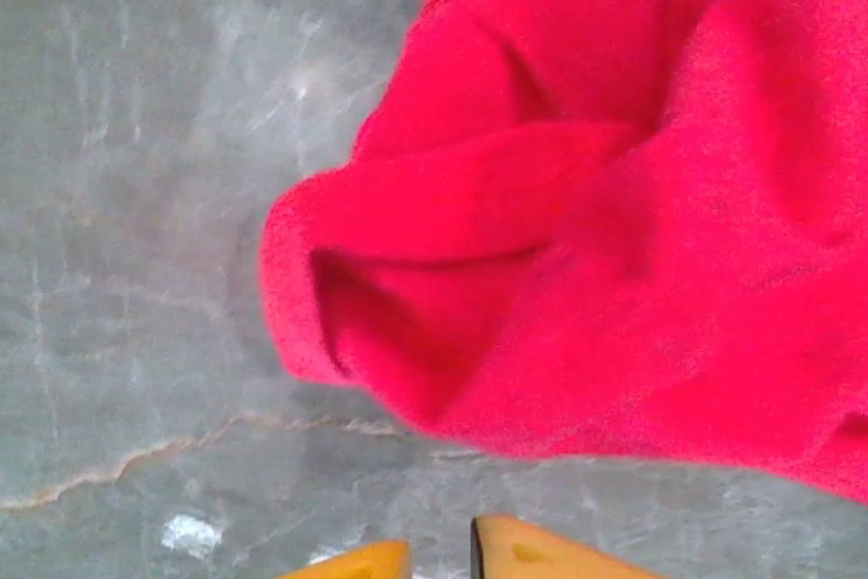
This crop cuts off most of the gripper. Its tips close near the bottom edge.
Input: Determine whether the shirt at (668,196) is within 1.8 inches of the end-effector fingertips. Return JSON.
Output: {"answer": false}
